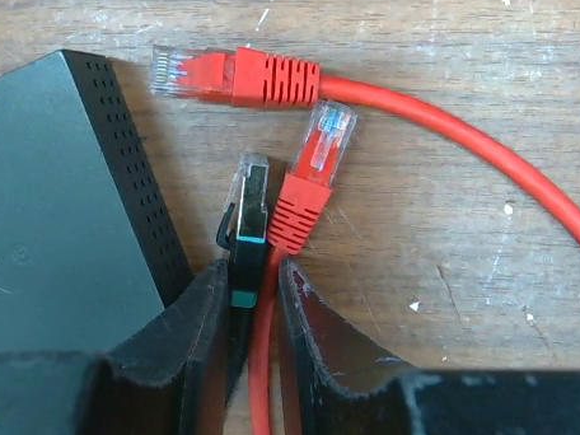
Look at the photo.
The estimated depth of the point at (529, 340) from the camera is 14.9 cm.
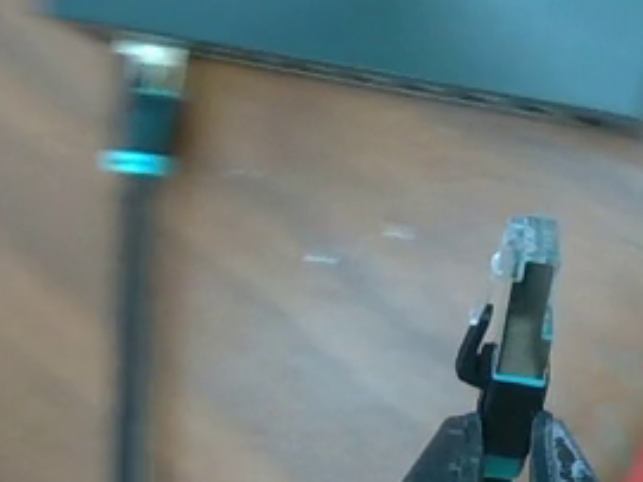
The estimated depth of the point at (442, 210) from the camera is 23.9 cm.
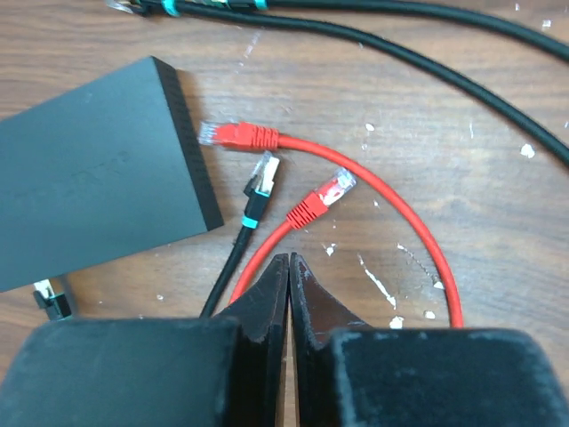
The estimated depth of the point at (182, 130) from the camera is 19.7 cm.
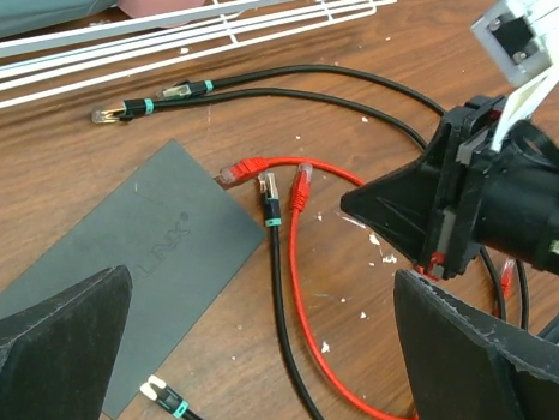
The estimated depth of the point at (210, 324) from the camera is 34.2 cm.
